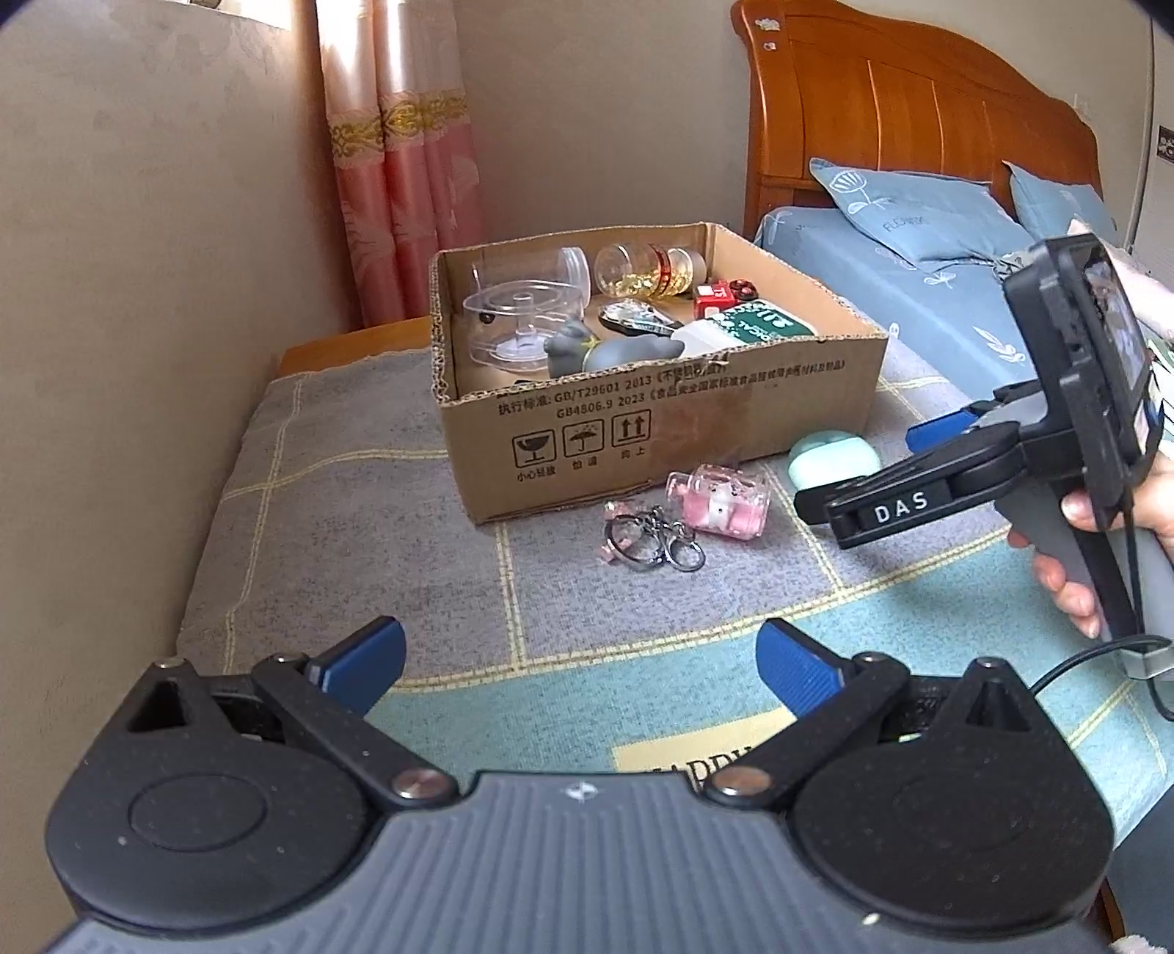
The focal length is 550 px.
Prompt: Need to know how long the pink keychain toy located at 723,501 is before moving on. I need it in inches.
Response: That's around 2.0 in.

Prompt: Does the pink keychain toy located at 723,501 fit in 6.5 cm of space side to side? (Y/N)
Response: Y.

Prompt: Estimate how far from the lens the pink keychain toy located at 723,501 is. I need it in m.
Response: Roughly 0.260 m from the viewpoint.

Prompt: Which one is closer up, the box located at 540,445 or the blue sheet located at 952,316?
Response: Closer: the box

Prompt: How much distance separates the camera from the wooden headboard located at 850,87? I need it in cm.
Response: Somewhere near 101.5 cm.

